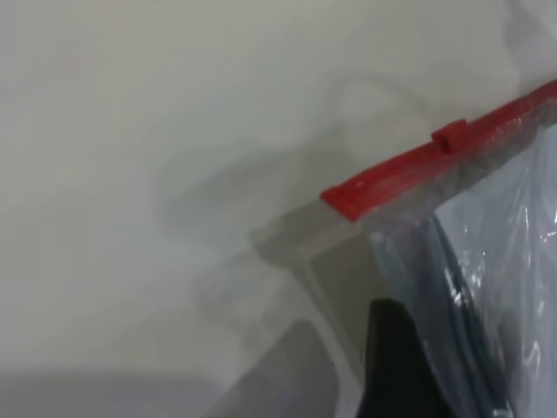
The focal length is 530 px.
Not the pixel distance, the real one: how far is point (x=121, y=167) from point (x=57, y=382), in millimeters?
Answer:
57 mm
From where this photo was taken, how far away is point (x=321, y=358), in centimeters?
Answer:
15.2 cm
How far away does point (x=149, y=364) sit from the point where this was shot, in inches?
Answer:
5.1 in
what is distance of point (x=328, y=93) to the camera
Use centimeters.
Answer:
18.9 cm
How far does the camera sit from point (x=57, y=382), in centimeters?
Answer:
12.1 cm
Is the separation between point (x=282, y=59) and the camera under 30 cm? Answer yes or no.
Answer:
yes
